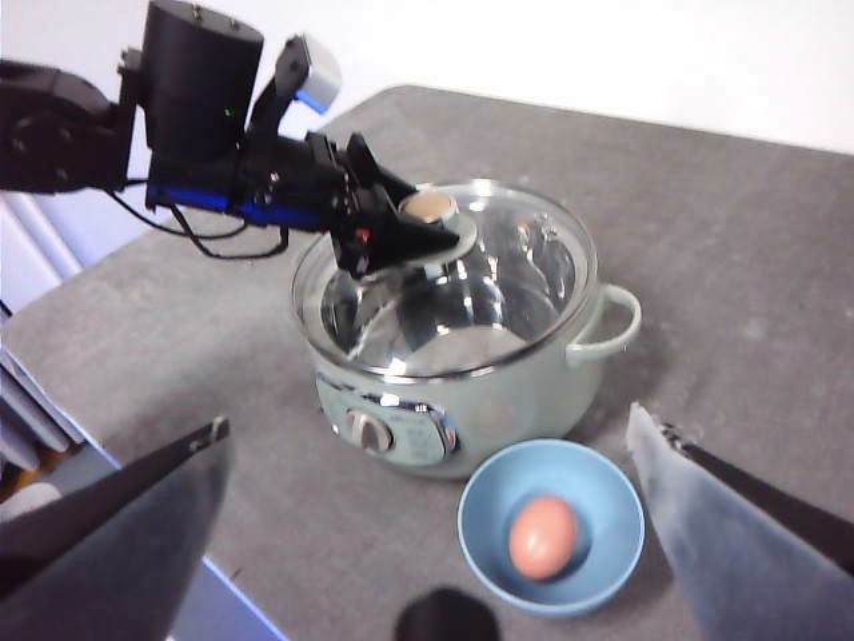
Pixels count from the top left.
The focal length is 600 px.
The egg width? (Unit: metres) 0.044 metres
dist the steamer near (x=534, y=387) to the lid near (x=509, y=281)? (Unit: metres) 0.165 metres
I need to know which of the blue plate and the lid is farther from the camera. the lid
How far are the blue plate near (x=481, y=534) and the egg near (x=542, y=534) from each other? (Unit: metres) 0.043 metres
